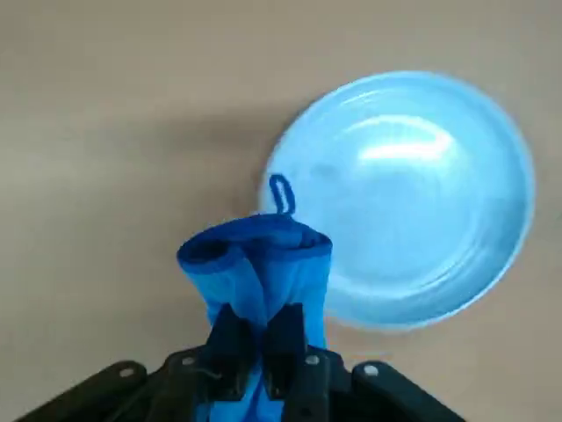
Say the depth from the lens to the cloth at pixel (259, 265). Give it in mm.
136mm
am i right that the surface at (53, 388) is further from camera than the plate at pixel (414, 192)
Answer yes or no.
Yes
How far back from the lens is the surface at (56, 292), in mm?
325mm
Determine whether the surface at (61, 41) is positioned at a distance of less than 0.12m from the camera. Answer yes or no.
No
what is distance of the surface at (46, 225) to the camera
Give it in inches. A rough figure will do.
12in
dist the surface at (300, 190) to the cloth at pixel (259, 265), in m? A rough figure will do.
0.14m
